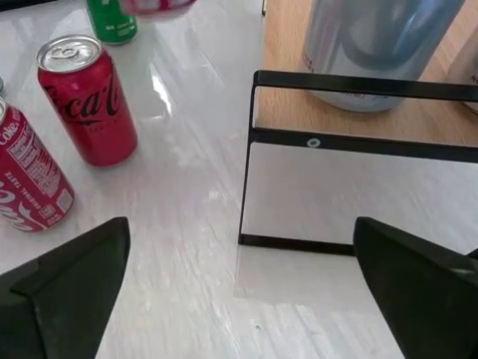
Question: Figure out whether the red Coca-Cola can near <79, 79> lies left or right of the hand.
A: left
B: right
Answer: A

Question: Is the red Coca-Cola can near <79, 79> still farther away than 10 inches along the line the tool tip is pointing?
A: Yes
B: No
Answer: B

Question: distance left right from fingers to the green can near <114, 25>?
A: 6.2 inches to the right
B: 6.2 inches to the left
Answer: B

Question: wrist camera vertical offset from the gripper's centerline to the red Coca-Cola can near <79, 79>
A: 1.6 inches up
B: 1.6 inches down
Answer: A

